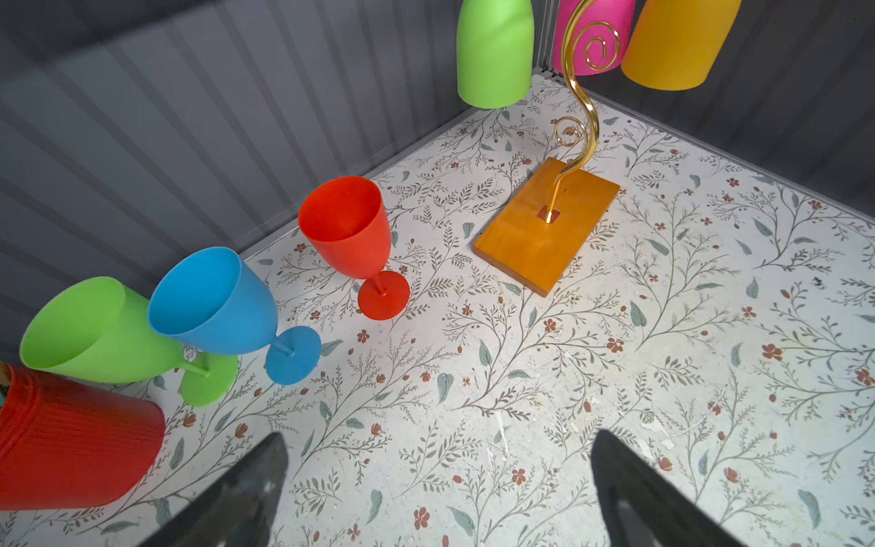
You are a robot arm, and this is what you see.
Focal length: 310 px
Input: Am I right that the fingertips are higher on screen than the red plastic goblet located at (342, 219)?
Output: no
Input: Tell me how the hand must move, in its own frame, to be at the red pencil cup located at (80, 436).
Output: 34.1 cm left; 17.4 cm down; 14.0 cm forward
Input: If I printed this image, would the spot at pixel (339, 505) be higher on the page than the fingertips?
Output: no
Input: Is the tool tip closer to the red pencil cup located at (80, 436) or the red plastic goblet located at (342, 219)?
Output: the red plastic goblet
